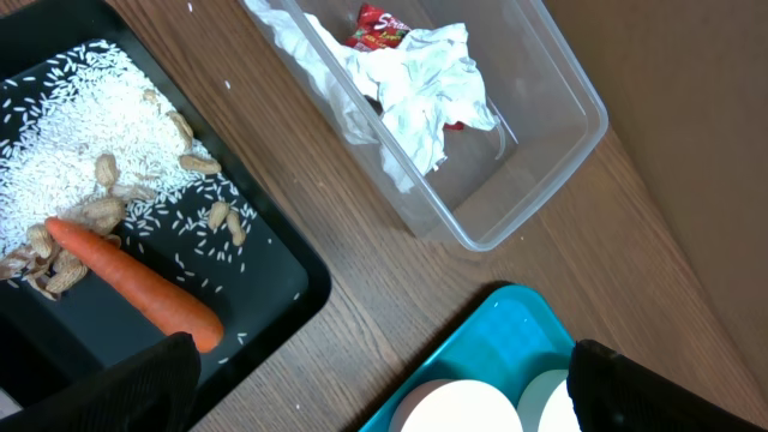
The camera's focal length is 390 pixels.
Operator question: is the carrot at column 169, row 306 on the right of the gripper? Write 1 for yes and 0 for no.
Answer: 0
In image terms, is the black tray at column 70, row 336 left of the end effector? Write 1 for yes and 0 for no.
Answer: 1
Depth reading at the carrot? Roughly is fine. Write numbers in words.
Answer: two hundred sixty-three millimetres
